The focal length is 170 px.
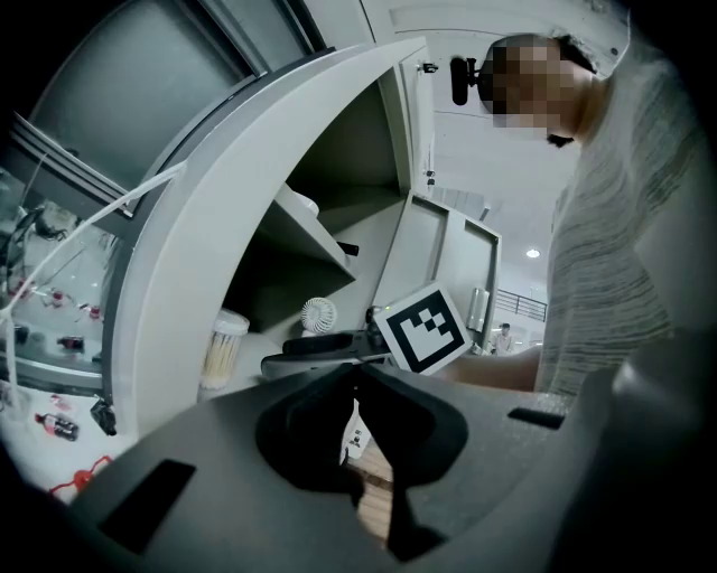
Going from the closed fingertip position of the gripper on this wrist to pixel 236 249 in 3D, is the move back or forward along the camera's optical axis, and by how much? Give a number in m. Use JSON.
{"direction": "back", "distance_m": 0.049}

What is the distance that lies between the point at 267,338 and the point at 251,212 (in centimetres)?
37.5

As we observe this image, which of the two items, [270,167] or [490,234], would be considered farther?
[490,234]

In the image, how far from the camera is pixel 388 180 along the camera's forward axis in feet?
1.20

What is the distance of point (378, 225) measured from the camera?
0.36 m

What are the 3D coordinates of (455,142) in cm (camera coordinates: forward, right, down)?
(123.9, 95.2, -141.2)

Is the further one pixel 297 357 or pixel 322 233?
pixel 322 233

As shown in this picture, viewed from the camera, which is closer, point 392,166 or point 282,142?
point 282,142

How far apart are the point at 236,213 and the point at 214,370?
15.7 cm

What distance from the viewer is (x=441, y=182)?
5.861 ft

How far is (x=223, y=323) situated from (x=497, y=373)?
267 millimetres

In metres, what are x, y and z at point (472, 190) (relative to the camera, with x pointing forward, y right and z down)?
(1.691, 1.390, -1.163)

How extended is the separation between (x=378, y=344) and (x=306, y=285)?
264 millimetres

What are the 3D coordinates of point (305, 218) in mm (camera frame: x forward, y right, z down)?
(168, -57, -71)

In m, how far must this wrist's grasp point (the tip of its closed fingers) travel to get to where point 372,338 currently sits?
0.04

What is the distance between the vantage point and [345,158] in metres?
0.33

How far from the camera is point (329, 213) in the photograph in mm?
415

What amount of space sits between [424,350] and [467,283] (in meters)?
0.28

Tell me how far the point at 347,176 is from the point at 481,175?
6.455 feet

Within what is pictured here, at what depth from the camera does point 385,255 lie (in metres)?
0.33

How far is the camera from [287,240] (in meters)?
0.26

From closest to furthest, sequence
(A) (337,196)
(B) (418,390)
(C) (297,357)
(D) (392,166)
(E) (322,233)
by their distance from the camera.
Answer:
(B) (418,390), (C) (297,357), (E) (322,233), (D) (392,166), (A) (337,196)

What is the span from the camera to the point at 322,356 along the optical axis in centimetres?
14.6

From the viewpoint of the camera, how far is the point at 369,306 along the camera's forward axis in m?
0.31

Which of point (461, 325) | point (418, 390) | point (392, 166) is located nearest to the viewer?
point (418, 390)

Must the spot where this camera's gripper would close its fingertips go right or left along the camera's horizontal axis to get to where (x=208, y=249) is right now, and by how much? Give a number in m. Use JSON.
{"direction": "left", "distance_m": 0.063}

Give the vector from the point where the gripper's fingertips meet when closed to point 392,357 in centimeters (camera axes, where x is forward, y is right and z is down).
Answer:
(1.1, 1.8, 0.1)
